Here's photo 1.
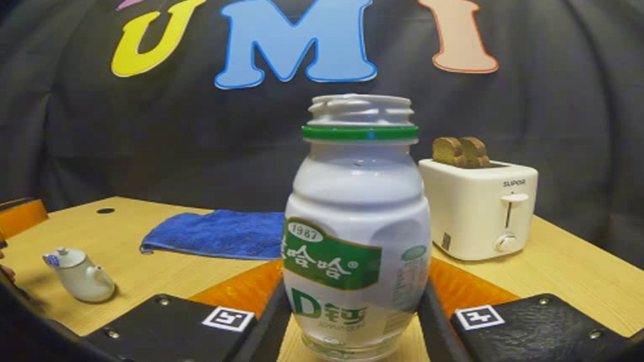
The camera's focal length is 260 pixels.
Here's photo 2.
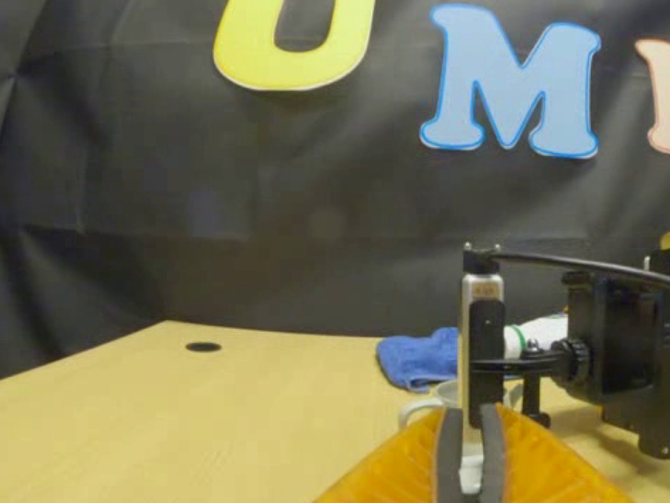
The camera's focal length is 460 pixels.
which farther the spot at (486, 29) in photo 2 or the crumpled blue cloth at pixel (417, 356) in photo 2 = The spot at (486, 29) in photo 2.
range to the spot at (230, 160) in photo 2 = 84.4 cm.
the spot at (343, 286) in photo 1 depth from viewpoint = 8.3 cm.
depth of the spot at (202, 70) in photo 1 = 49.2 cm.
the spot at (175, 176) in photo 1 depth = 57.6 cm.
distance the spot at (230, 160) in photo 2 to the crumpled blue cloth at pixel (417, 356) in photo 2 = 52.7 cm.
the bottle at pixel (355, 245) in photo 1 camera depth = 7.8 cm.
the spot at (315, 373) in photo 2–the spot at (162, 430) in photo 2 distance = 26.9 cm.
